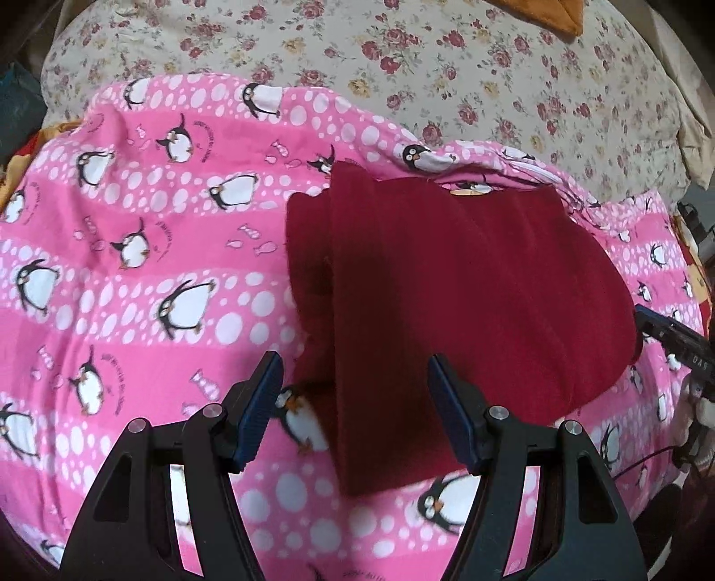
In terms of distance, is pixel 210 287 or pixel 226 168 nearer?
pixel 210 287

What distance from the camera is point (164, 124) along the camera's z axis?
0.720 ft

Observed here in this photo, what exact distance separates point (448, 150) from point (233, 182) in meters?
0.23

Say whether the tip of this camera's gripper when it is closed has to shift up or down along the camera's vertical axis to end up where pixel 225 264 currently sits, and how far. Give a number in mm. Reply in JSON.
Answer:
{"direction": "up", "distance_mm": 58}

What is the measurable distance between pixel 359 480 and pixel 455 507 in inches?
3.24

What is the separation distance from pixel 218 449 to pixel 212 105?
0.33m

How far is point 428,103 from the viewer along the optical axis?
265 millimetres

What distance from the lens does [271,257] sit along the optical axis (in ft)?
0.72

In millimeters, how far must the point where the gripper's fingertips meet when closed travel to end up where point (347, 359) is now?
6

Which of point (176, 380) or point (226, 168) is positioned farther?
point (226, 168)

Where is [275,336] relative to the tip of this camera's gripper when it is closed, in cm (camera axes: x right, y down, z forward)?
(-5.3, -0.5, 5.0)

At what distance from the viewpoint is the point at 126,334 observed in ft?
0.55

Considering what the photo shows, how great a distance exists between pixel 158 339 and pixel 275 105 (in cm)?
25.2

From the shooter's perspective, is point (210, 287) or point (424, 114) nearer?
point (210, 287)

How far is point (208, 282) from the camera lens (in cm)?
19.4

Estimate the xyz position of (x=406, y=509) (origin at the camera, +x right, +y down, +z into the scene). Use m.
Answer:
(0.033, 0.133, 0.129)

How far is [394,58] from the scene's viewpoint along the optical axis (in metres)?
0.23

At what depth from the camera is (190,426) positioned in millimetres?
63

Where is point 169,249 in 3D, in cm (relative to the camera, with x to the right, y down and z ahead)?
(-17.2, -4.1, 21.4)

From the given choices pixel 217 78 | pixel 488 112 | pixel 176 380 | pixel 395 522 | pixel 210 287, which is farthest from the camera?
pixel 488 112

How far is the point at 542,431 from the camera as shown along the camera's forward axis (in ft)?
0.21

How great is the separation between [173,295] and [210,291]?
37 millimetres

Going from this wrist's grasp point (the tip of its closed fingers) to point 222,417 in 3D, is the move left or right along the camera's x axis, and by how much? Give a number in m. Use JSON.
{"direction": "left", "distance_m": 0.039}

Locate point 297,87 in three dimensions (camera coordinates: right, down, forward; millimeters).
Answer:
(-59, -215, 225)

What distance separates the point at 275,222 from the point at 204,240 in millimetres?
68

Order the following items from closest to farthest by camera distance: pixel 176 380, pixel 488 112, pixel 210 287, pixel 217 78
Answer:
pixel 176 380
pixel 210 287
pixel 217 78
pixel 488 112

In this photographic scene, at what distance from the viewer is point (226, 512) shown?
0.04 meters
